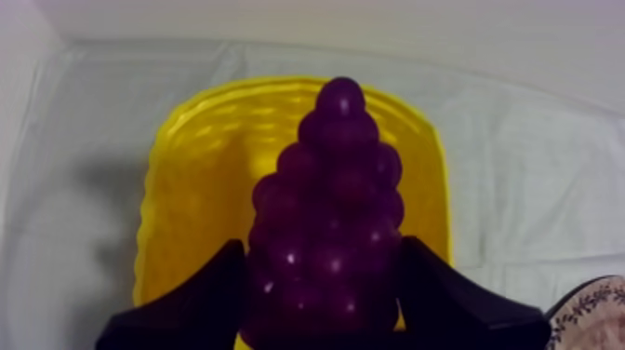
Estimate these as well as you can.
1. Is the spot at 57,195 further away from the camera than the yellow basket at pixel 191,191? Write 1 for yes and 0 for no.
1
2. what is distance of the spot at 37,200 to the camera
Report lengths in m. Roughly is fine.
0.31
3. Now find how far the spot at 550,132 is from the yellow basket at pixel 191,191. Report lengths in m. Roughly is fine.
0.41
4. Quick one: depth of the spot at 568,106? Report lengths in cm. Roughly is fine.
39
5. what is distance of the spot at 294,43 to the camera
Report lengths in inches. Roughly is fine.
15
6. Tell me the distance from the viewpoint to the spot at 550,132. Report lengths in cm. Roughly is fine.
37
